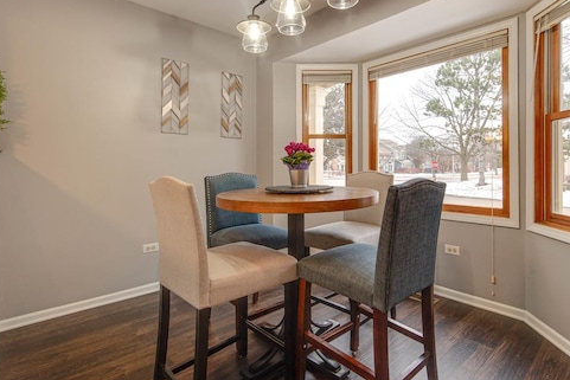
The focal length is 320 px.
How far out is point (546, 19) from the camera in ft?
6.33

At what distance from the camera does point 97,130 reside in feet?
9.05

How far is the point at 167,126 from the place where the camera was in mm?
3097

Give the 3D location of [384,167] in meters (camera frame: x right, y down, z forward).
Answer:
(1.05, -0.24, 3.24)

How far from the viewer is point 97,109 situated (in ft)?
9.03

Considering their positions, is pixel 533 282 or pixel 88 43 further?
pixel 88 43

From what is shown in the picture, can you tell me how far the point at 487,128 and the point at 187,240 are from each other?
2.43m

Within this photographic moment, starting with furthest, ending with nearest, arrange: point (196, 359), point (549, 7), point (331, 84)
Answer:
point (331, 84) → point (549, 7) → point (196, 359)

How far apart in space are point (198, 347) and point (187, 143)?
2.29 meters

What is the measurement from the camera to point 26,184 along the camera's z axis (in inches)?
99.6

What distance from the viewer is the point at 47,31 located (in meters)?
2.52

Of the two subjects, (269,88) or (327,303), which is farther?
(269,88)

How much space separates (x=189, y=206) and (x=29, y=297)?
6.82 feet

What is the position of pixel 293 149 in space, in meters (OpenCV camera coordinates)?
(0.06, -0.26, 2.02)

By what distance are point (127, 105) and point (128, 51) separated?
475mm

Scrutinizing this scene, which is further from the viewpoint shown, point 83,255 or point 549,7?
point 83,255

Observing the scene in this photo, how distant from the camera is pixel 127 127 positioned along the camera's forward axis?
290 cm

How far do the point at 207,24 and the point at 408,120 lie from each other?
87.9 inches

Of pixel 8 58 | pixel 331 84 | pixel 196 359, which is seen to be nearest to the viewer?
pixel 196 359

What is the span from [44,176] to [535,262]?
363 cm

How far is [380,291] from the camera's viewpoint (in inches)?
50.4

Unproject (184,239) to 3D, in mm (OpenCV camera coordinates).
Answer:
(-401, 197, 1366)

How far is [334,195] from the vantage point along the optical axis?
1632 millimetres
